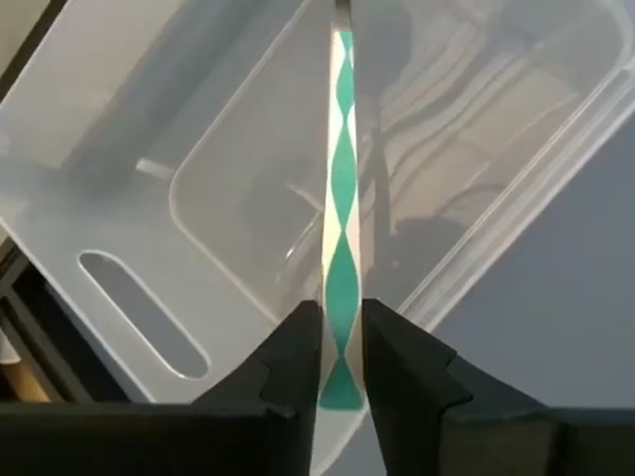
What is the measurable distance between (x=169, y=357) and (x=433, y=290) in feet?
0.376

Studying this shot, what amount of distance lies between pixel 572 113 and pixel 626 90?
0.018 metres

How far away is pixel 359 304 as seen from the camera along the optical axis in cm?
9.8

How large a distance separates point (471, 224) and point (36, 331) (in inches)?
7.61

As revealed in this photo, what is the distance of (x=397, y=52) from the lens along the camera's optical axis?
0.561 feet

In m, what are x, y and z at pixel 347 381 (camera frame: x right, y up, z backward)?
(0.006, -0.030, -0.090)

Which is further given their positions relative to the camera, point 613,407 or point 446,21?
point 446,21

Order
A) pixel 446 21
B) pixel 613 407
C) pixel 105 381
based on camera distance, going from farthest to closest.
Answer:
pixel 105 381 → pixel 446 21 → pixel 613 407

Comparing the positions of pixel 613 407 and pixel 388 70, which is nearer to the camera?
pixel 613 407

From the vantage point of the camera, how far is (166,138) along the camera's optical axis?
0.183 m

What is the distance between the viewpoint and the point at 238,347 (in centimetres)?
17.7

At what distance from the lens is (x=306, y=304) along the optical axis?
10.1 cm

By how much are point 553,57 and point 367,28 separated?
70mm

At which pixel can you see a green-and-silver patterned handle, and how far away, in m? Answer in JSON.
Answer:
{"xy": [339, 159], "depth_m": 0.111}

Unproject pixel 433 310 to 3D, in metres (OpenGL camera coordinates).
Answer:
(0.043, -0.027, -0.160)

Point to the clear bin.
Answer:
[135,198]

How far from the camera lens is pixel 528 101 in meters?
0.158

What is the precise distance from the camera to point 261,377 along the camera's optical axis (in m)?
0.065

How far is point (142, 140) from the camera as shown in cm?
18.4
